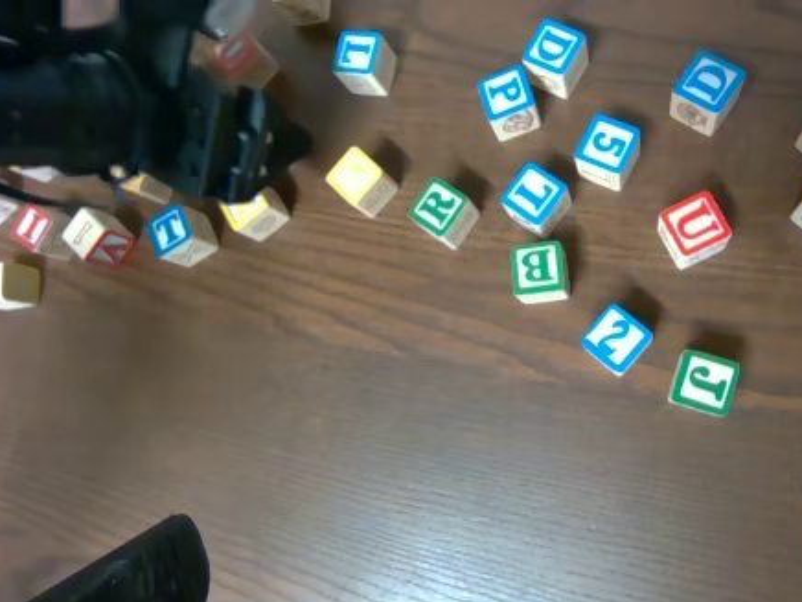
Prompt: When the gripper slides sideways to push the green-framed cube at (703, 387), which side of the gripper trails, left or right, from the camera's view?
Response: Left

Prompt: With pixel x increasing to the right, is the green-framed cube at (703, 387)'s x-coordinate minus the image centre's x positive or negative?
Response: Positive

